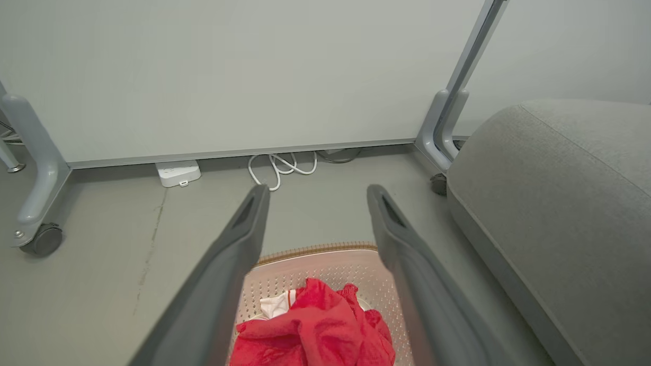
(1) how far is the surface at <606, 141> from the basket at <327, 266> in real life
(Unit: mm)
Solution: 467
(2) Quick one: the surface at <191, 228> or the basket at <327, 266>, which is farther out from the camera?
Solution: surface at <191, 228>
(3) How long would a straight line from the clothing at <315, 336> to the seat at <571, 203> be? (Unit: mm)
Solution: 404
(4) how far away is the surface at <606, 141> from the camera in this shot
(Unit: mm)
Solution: 363
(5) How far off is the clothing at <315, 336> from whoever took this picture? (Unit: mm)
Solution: 297
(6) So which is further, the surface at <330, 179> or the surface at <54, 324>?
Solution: surface at <330, 179>
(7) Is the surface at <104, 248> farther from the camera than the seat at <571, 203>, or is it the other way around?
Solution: surface at <104, 248>
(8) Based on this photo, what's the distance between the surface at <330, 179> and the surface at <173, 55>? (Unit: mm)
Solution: 469
